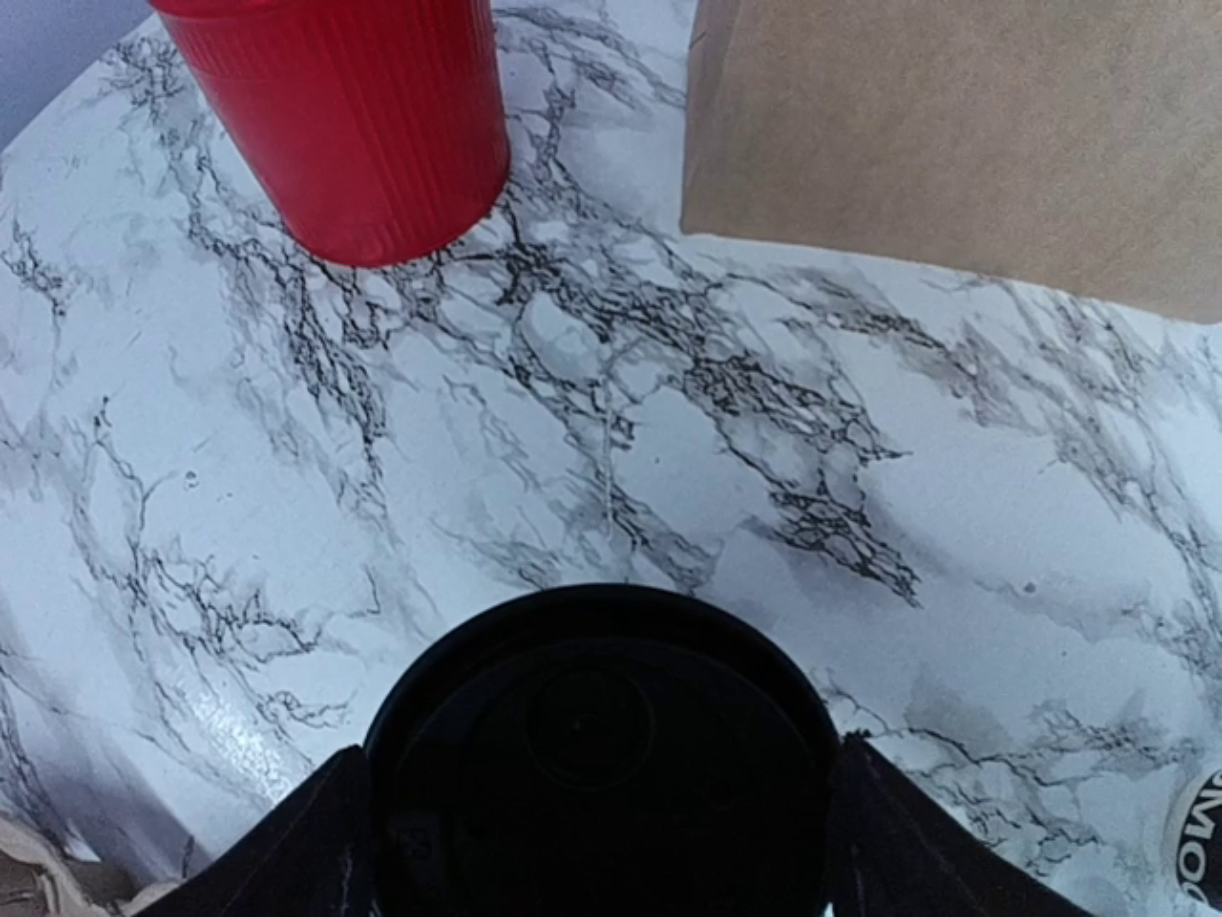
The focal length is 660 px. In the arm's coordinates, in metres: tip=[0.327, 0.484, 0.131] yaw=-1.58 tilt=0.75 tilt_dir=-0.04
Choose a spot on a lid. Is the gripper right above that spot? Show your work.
Lid: pixel (604, 749)
Spot straight below the gripper: (602, 787)
Offset right in the picture ≈ 0.001 m
Offset up in the picture ≈ 0.007 m
Picture right, in the arm's axes = (cos(yaw), sin(yaw)) = (cos(-1.58), sin(-1.58)) = (-0.009, -1.000)
Picture up, in the arm's axes = (-sin(yaw), cos(yaw)) = (1.000, -0.009)
Move = offset right · picture right + offset up · picture up = 0.001 · (-0.009, -1.000) + 0.007 · (1.000, -0.009) = (0.007, -0.001) m
Target = tip + move = (0.327, 0.484) + (0.007, -0.001) = (0.334, 0.483) m
Distance to move = √(0.007² + (-0.001)²) = 0.007 m
Lined up (within 0.02 m)? 0.007 < 0.02, so yes
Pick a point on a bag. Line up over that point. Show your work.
Bag: pixel (1024, 138)
Spot straight below the gripper: (602, 787)
Offset right in the picture ≈ 0.147 m
Offset up in the picture ≈ 0.172 m
Picture right, in the arm's axes = (cos(yaw), sin(yaw)) = (cos(-1.58), sin(-1.58)) = (-0.009, -1.000)
Picture up, in the arm's axes = (-sin(yaw), cos(yaw)) = (1.000, -0.009)
Move = offset right · picture right + offset up · picture up = 0.147 · (-0.009, -1.000) + 0.172 · (1.000, -0.009) = (0.171, -0.149) m
Target = tip + move = (0.327, 0.484) + (0.171, -0.149) = (0.498, 0.335) m
Distance to move = √(0.171² + (-0.149)²) = 0.227 m
Lined up before moving (within 0.02 m)? 0.227 ≥ 0.02, so no
